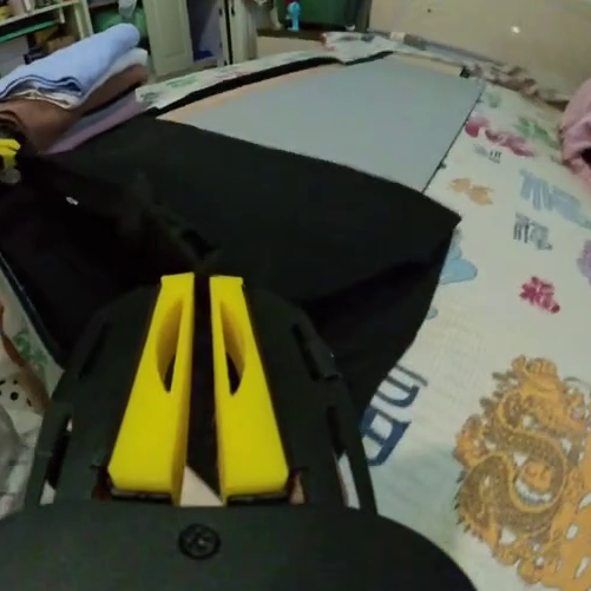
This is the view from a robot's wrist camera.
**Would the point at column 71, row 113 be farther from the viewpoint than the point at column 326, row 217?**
yes

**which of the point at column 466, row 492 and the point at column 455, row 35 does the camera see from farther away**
the point at column 455, row 35

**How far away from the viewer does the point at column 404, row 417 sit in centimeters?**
33.7 centimeters

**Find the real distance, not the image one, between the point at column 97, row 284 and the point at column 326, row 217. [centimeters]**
35.1 centimeters

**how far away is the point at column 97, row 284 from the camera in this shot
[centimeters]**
39.7 centimeters

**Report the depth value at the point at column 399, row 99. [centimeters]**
106.9 centimeters

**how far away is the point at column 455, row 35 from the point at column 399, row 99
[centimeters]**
219.8 centimeters

